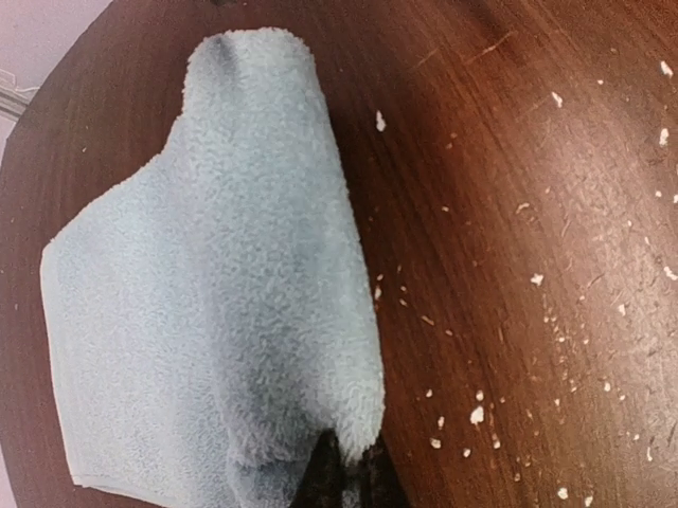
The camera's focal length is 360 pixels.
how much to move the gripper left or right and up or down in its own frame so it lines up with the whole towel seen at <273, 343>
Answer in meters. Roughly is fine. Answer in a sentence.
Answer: Go 0.02 m to the left and 0.03 m up.
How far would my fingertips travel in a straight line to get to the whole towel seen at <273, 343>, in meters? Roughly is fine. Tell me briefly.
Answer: 0.04 m from the fingertips.
